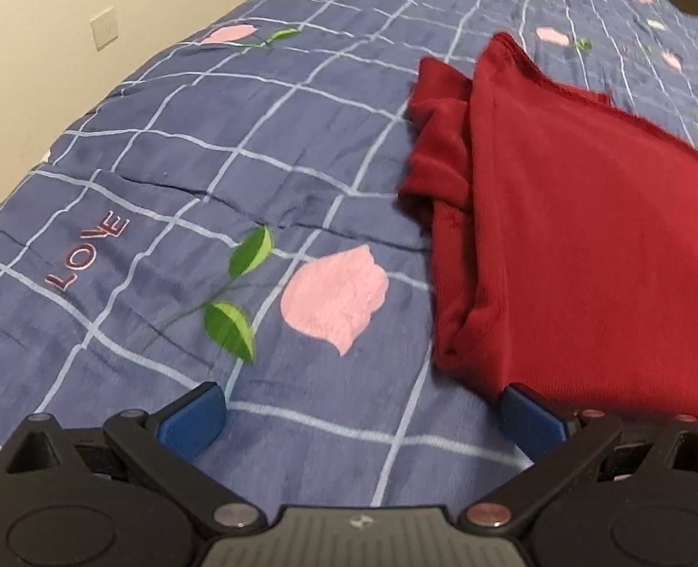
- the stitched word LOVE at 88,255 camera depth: 7.2 in
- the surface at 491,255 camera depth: 6.7 in
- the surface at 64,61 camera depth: 31.9 in
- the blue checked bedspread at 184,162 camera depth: 8.7 in
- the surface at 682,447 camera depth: 2.9 in
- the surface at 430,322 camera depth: 6.8 in
